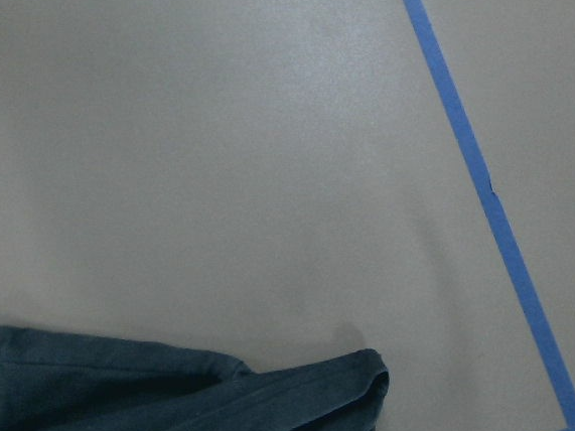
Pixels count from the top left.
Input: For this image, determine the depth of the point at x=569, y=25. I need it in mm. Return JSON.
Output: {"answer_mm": 259}
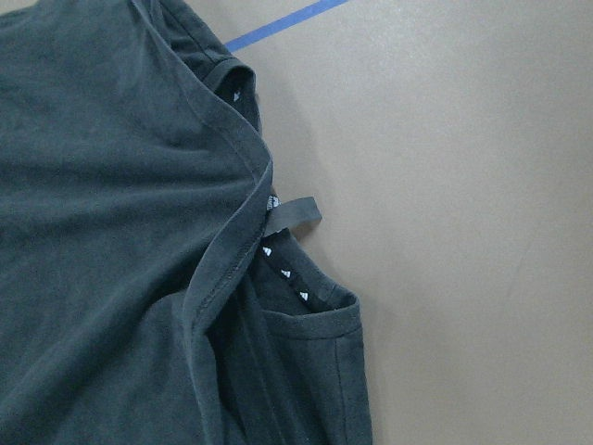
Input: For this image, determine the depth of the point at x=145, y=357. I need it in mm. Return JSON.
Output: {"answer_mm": 277}
